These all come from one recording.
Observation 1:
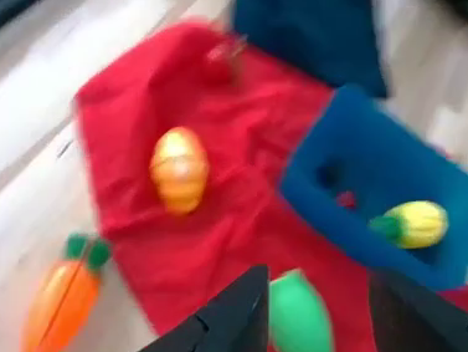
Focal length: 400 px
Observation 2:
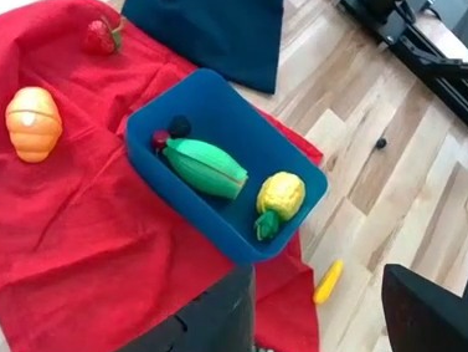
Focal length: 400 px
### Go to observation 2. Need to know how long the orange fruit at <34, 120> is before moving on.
Somewhere around 7 centimetres.

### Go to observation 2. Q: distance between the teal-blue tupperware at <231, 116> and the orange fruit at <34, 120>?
Just about 19 centimetres.

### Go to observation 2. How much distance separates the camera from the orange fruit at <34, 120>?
Close to 36 centimetres.

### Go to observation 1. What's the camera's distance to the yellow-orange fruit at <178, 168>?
The yellow-orange fruit at <178, 168> sits about 33 centimetres away.

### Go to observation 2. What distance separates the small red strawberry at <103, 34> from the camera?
Approximately 43 centimetres.

